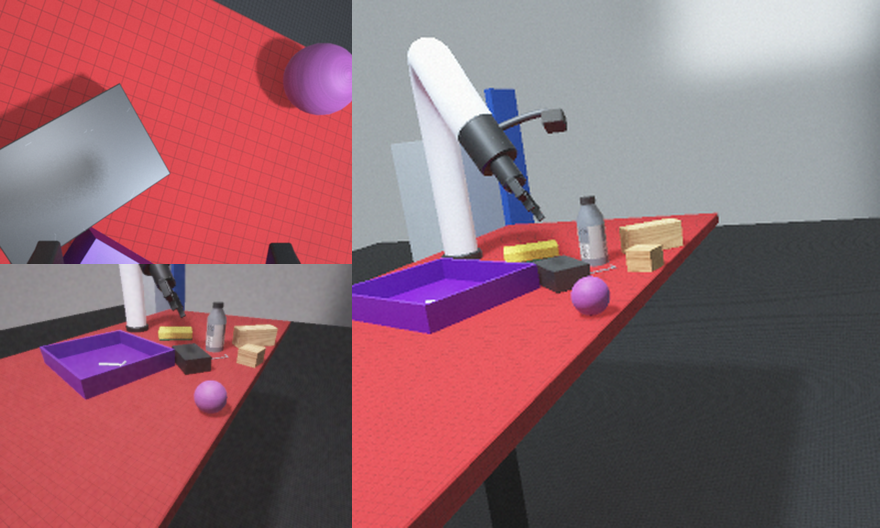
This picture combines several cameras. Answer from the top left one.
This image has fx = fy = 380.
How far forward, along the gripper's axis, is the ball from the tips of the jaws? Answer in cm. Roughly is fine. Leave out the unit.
16
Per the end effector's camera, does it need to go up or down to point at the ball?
up
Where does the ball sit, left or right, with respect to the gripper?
right
